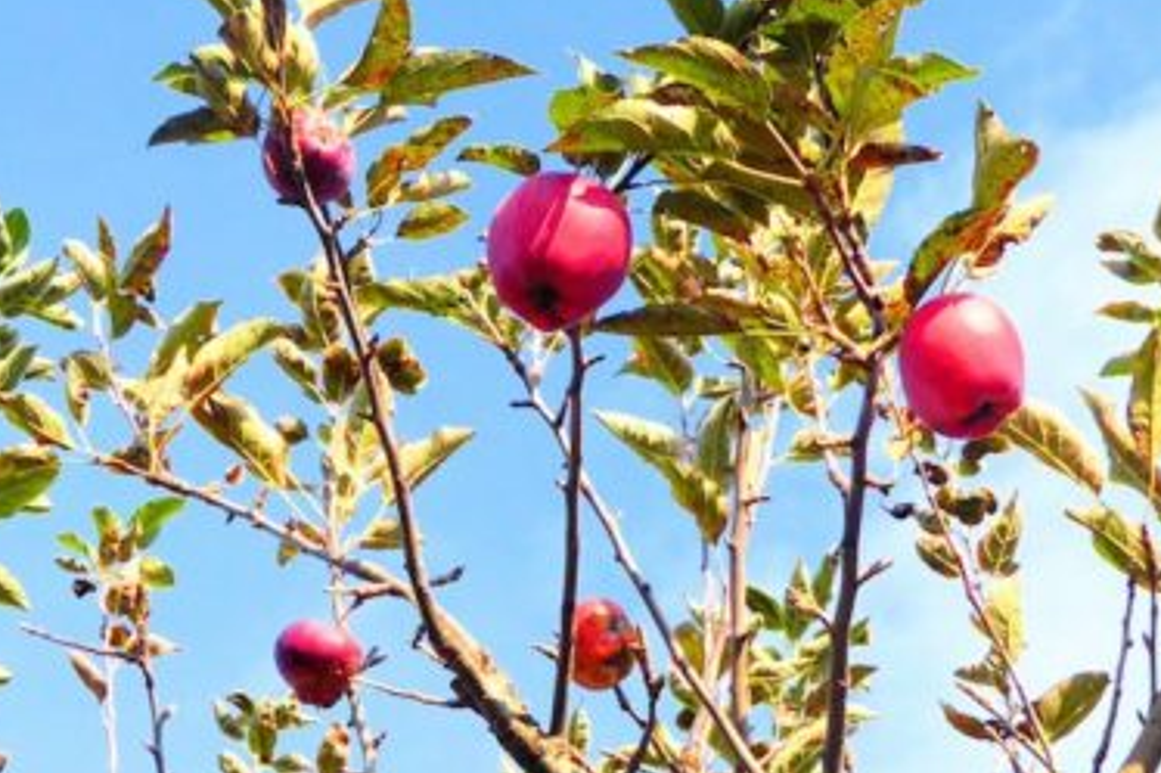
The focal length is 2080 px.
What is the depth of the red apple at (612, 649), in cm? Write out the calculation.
Edges: (605, 598), (605, 690)
Physical size: about 17.9 cm
Apparent size = 690 - 598 = 92 px
Depth = focal length * physical size / apparent size = 2080 * 17.9 / 92 = 404.7 cm
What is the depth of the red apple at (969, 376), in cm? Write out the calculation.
Edges: (961, 292), (961, 442)
Physical size: about 20.2 cm
Apparent size = 442 - 292 = 150 px
Depth = focal length * physical size / apparent size = 2080 * 20.2 / 150 = 280.1 cm
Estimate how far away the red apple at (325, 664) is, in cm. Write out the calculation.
Edges: (274, 661), (366, 661)
Physical size: about 19.4 cm
Apparent size = 366 - 274 = 92 px
Depth = focal length * physical size / apparent size = 2080 * 19.4 / 92 = 438.6 cm
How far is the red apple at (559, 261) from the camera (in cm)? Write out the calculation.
Edges: (562, 170), (562, 331)
Physical size: about 21.4 cm
Apparent size = 331 - 170 = 161 px
Depth = focal length * physical size / apparent size = 2080 * 21.4 / 161 = 276.5 cm
